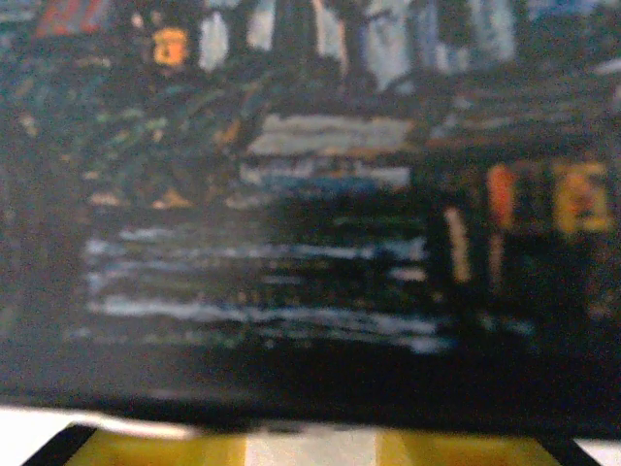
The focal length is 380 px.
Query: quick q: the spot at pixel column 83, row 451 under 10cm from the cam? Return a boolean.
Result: true
